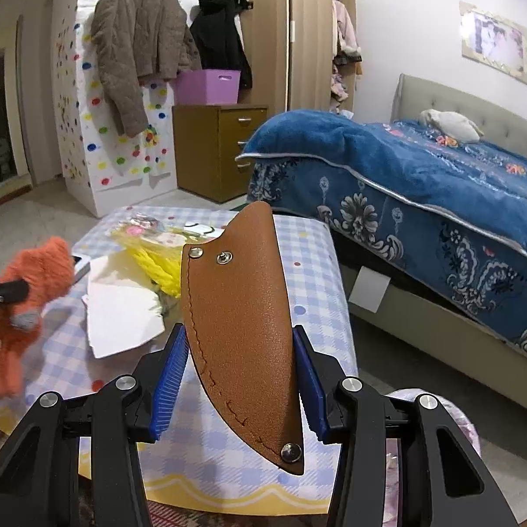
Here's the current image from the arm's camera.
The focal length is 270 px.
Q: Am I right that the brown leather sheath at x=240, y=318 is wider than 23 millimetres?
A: yes
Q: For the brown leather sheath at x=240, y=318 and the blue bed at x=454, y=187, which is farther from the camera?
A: the blue bed
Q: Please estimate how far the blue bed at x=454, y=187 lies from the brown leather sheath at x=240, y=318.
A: 525 millimetres
